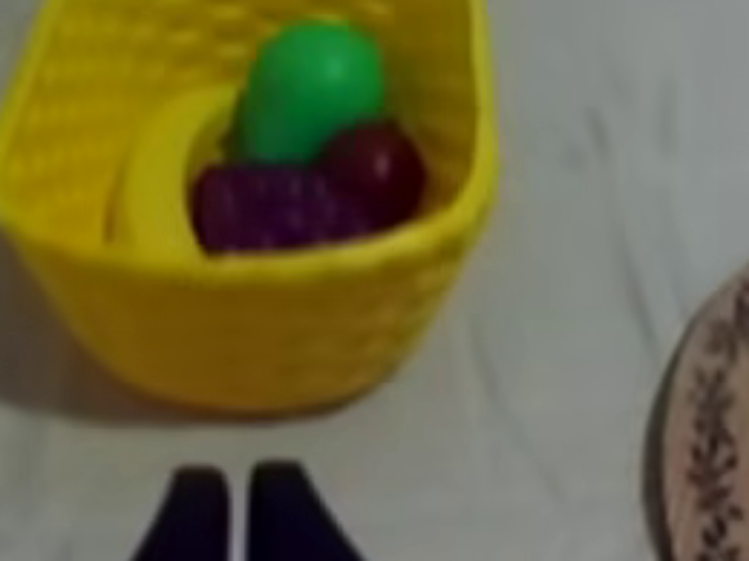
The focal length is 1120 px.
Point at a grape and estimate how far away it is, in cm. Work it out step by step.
Location: (275, 208)
Edge pixels: (191, 208), (361, 208)
Span in the image = 361 - 191 = 170 px
Real span: about 7.2 cm
Depth = focal length * real span / span in the image = 1120 * 7.2 / 170 = 47.4 cm
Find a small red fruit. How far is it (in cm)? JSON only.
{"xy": [373, 165], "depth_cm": 47.2}
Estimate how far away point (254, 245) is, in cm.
44.8
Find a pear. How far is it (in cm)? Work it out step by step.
Location: (309, 90)
Edge pixels: (243, 92), (384, 92)
Span in the image = 384 - 243 = 141 px
Real span: about 6.4 cm
Depth = focal length * real span / span in the image = 1120 * 6.4 / 141 = 50.8 cm
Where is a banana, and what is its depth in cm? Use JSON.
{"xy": [165, 176], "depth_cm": 51.0}
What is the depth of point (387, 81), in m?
0.513
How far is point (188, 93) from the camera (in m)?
0.543
